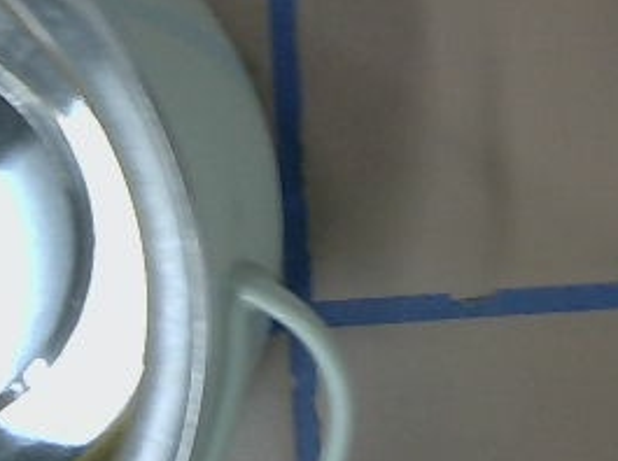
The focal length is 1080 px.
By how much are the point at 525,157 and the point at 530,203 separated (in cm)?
1.7

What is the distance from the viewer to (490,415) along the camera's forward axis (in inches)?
15.91

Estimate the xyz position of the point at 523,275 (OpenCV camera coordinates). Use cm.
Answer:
(7.7, 1.6, 39.1)

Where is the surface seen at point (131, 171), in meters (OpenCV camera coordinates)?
(-0.041, -0.014, 0.254)

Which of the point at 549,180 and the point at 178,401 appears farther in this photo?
the point at 549,180

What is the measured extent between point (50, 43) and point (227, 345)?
0.291 ft

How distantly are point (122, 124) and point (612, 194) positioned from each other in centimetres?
20.0

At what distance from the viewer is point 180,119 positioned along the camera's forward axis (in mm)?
266

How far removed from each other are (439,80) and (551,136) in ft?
0.146

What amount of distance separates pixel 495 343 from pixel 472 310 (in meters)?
0.015

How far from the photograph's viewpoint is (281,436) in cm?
41.2

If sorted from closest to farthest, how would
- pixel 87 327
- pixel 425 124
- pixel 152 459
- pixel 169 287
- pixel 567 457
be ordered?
pixel 169 287, pixel 152 459, pixel 87 327, pixel 425 124, pixel 567 457

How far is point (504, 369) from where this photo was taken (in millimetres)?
400

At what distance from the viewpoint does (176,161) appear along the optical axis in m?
0.251

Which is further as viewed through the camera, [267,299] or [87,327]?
[87,327]

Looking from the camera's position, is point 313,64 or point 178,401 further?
point 313,64

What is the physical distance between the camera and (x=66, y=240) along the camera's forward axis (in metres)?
0.355

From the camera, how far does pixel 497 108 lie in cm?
37.8

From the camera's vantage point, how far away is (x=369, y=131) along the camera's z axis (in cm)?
38.3

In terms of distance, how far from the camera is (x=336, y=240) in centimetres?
39.3

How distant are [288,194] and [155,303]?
0.130m

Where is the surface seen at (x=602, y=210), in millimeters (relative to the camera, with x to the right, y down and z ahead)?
(105, -7, 383)

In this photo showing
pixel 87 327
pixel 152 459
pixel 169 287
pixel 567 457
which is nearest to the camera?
pixel 169 287
